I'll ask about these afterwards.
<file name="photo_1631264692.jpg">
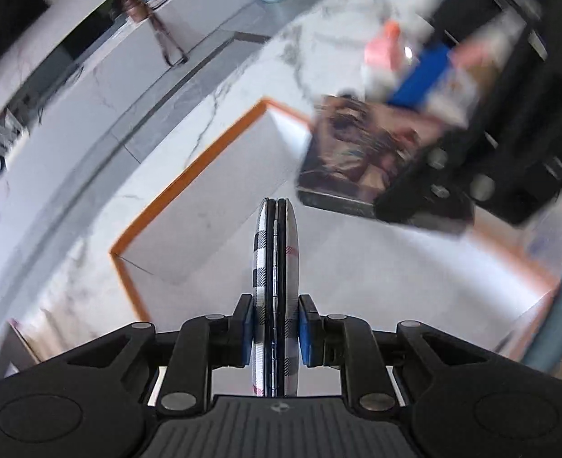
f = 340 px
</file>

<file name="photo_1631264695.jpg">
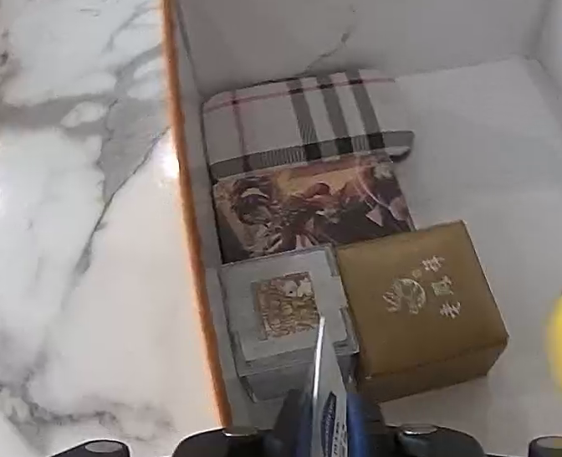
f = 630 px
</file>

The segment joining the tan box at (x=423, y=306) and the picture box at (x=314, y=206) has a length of 7.5 cm.
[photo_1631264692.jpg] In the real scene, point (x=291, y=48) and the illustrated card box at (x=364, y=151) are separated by 43.5 cm, point to point.
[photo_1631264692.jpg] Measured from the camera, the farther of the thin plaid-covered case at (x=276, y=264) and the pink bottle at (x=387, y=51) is the pink bottle.
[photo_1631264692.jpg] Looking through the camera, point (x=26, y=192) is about 129.9 cm away.
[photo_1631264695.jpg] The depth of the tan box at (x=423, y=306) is 23.1 cm.
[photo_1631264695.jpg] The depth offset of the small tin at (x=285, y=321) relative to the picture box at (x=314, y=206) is -5.1 cm.
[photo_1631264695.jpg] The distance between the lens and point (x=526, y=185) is 30.5 cm.
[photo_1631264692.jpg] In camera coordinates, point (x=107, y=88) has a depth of 136.4 cm.
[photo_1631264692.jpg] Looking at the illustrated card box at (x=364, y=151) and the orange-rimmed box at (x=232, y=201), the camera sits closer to the illustrated card box.
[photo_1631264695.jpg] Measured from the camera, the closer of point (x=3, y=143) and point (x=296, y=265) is point (x=296, y=265).
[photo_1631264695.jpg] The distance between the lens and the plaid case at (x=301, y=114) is 31.2 cm.
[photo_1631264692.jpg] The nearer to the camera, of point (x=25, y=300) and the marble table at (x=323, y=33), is the marble table at (x=323, y=33).
